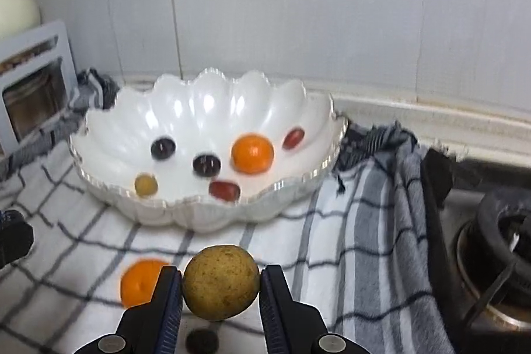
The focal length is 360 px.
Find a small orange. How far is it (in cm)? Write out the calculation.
Position in the image: (252, 152)
Opposite edges: (231, 154), (273, 154)
Size in pixels = 273 - 231 = 42 px
Real size ≈ 4.3 cm
Distance = focal length · real size / size in pixels = 360 · 4.3 / 42 = 36.9 cm
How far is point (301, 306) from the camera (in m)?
0.097
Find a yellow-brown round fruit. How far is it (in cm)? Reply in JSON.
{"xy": [223, 276], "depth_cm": 11.2}
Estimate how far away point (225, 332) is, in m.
0.234
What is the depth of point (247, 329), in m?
0.235
